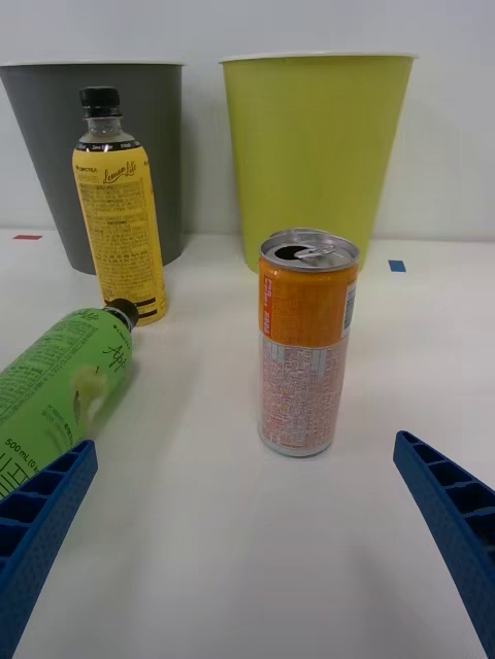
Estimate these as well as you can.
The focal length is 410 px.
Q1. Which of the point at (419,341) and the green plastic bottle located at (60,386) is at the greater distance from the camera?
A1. The point at (419,341).

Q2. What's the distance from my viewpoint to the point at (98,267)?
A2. ~37.4 centimetres.

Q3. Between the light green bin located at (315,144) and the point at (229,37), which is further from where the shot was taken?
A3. The point at (229,37).

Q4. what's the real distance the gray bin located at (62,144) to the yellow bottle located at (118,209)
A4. ~14.8 centimetres.

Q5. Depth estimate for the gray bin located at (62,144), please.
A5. ~42.0 centimetres.

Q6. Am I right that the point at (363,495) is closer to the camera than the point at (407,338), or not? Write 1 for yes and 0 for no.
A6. 1

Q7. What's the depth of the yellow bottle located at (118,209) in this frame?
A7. ~34.0 centimetres.

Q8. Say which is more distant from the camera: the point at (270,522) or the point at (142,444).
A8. The point at (142,444).

